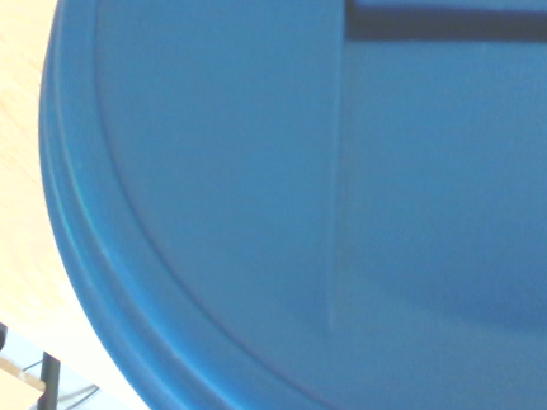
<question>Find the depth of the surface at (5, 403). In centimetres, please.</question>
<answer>60.9</answer>
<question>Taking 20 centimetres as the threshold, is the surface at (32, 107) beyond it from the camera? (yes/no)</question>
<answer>Yes.</answer>
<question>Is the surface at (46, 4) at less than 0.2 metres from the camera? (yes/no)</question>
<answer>No.</answer>
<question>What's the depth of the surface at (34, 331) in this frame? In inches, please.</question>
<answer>16.5</answer>
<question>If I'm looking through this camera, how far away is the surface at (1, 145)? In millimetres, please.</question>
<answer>360</answer>
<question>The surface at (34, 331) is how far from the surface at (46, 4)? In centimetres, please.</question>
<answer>18.1</answer>
